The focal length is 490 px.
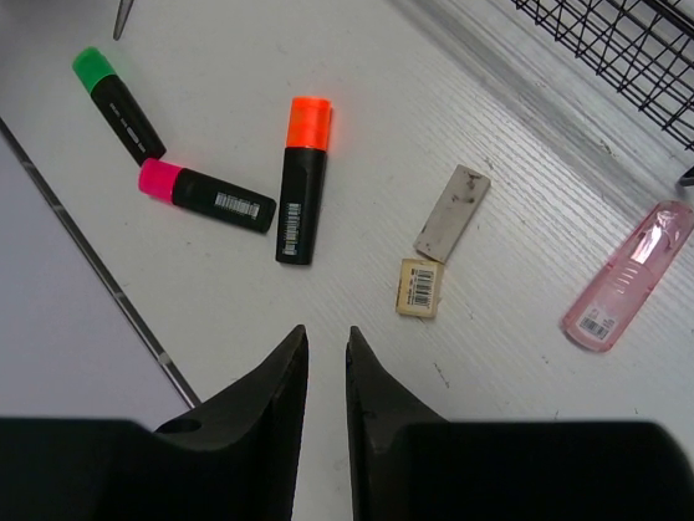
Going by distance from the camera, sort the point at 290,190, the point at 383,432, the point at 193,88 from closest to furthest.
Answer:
the point at 383,432, the point at 290,190, the point at 193,88

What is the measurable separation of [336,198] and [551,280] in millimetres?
138

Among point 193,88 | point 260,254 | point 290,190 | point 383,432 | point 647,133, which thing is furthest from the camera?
point 193,88

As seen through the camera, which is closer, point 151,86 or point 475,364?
point 475,364

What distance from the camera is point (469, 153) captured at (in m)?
0.288

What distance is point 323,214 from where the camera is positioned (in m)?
0.317

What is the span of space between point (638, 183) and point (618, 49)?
0.074 metres

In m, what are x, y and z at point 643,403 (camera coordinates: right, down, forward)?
(0.155, 0.074, 0.248)

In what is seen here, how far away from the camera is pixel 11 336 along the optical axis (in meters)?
0.405

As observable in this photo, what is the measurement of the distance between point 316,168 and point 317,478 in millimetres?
198

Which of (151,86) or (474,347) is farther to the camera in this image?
(151,86)

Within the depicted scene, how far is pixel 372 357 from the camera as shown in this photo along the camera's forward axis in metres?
0.117

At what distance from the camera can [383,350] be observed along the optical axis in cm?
29.7

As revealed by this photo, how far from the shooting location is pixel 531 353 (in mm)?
269

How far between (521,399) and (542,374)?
0.018 m

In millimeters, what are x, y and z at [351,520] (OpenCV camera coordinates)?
(3, 164, 298)

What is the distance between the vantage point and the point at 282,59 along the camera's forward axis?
1.096ft

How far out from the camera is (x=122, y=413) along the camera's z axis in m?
0.361

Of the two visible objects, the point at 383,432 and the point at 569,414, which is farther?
the point at 569,414

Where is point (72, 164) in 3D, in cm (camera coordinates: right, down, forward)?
(-22.1, -7.7, 39.3)

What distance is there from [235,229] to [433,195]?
0.450 ft

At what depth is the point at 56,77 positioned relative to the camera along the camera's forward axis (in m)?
0.405

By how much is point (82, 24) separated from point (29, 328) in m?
0.253
